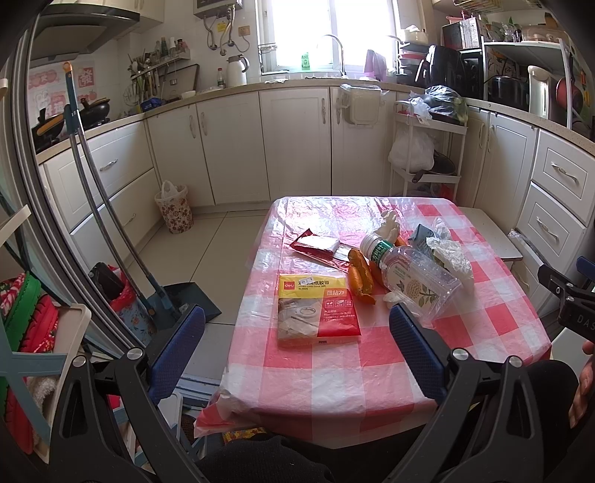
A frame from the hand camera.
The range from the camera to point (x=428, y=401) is 171 mm.
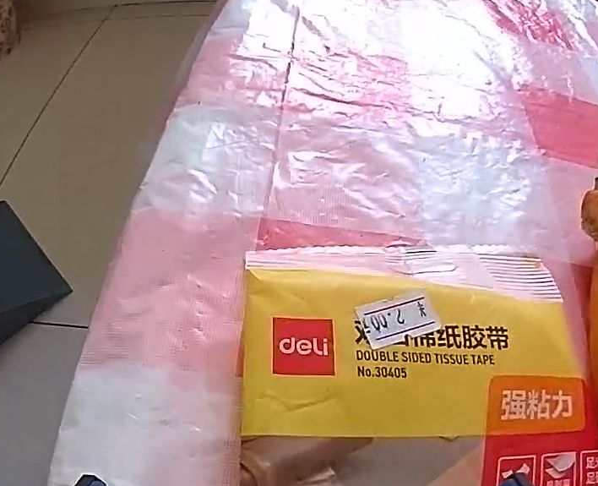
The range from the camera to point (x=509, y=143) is 204 mm.
